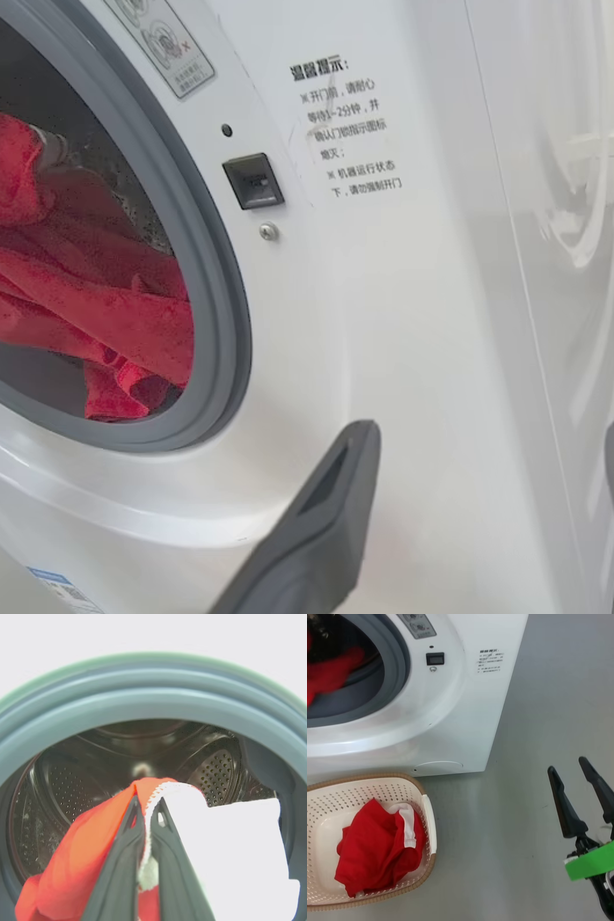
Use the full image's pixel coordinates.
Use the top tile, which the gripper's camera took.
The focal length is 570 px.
<question>More than 700 millimetres between the camera and the point at (x=14, y=259)? (yes/no)</question>
<answer>no</answer>
<question>Please give distance of the point at (x=233, y=470) from the point at (x=570, y=439).</question>
<answer>219 millimetres</answer>
<question>Quick one: depth of the point at (x=233, y=470)?</question>
<answer>392 millimetres</answer>
